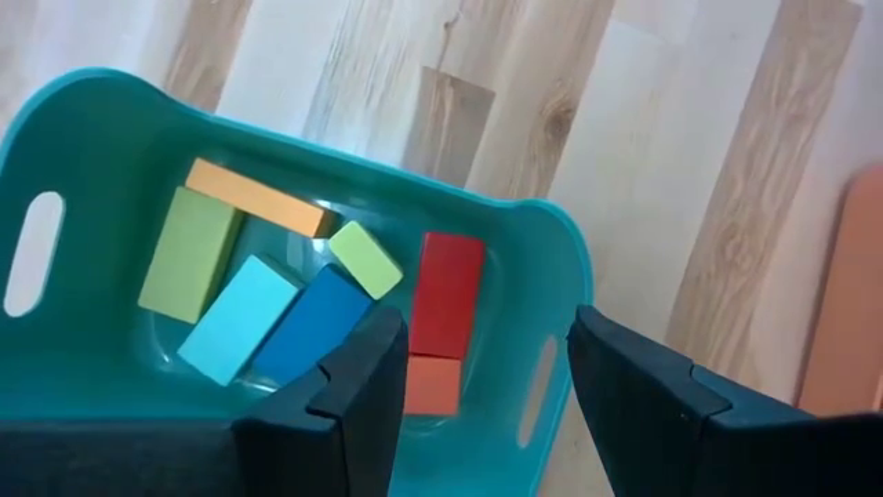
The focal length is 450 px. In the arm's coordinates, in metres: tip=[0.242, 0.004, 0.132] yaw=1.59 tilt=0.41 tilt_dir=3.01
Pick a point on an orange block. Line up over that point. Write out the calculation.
Orange block: pixel (433, 372)
Spot straight below the gripper: (453, 305)
Gap right in the image ≈ -0.010 m
Gap up in the image ≈ -0.032 m
Image right, in the arm's axes = (cos(yaw), sin(yaw)) = (cos(1.59), sin(1.59)) = (-0.019, 1.000)
Image up, in the arm's axes = (-sin(yaw), cos(yaw)) = (-1.000, -0.019)
Move = gap right × image right + gap up × image up = -0.010 × (-0.019, 1.000) + (-0.032) × (-1.000, -0.019) = (0.032, -0.009) m
Target = tip + move = (0.242, 0.004) + (0.032, -0.009) = (0.274, -0.005) m
Length of the move = √(0.032² + (-0.009)²) = 0.033 m
Lined up to begin with (within 0.02 m)? 0.033 ≥ 0.02, so no
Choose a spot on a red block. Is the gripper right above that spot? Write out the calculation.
Red block: pixel (451, 260)
Spot straight below the gripper: (453, 305)
Gap right in the image ≈ -0.001 m
Gap up in the image ≈ 0.022 m
Image right, in the arm's axes = (cos(yaw), sin(yaw)) = (cos(1.59), sin(1.59)) = (-0.019, 1.000)
Image up, in the arm's axes = (-sin(yaw), cos(yaw)) = (-1.000, -0.019)
Move = gap right × image right + gap up × image up = -0.001 × (-0.019, 1.000) + 0.022 × (-1.000, -0.019) = (-0.022, -0.001) m
Target = tip + move = (0.242, 0.004) + (-0.022, -0.001) = (0.220, 0.003) m
Length of the move = √((-0.022)² + (-0.001)²) = 0.022 m
Lined up (within 0.02 m)? 0.022 ≥ 0.02, so no
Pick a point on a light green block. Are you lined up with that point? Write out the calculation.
Light green block: pixel (200, 227)
Spot straight below the gripper: (453, 305)
Gap right in the image ≈ -0.120 m
Gap up in the image ≈ 0.038 m
Image right, in the arm's axes = (cos(yaw), sin(yaw)) = (cos(1.59), sin(1.59)) = (-0.019, 1.000)
Image up, in the arm's axes = (-sin(yaw), cos(yaw)) = (-1.000, -0.019)
Move = gap right × image right + gap up × image up = -0.120 × (-0.019, 1.000) + 0.038 × (-1.000, -0.019) = (-0.036, -0.121) m
Target = tip + move = (0.242, 0.004) + (-0.036, -0.121) = (0.206, -0.117) m
Length of the move = √((-0.036)² + (-0.121)²) = 0.126 m
Lined up (within 0.02 m)? 0.126 ≥ 0.02, so no
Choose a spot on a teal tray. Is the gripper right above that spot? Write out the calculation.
Teal tray: pixel (102, 144)
Spot straight below the gripper: (453, 305)
Gap right in the image ≈ -0.140 m
Gap up in the image ≈ 0.067 m
Image right, in the arm's axes = (cos(yaw), sin(yaw)) = (cos(1.59), sin(1.59)) = (-0.019, 1.000)
Image up, in the arm's axes = (-sin(yaw), cos(yaw)) = (-1.000, -0.019)
Move = gap right × image right + gap up × image up = -0.140 × (-0.019, 1.000) + 0.067 × (-1.000, -0.019) = (-0.064, -0.141) m
Target = tip + move = (0.242, 0.004) + (-0.064, -0.141) = (0.178, -0.137) m
Length of the move = √((-0.064)² + (-0.141)²) = 0.155 m
Lined up (within 0.02 m)? 0.155 ≥ 0.02, so no
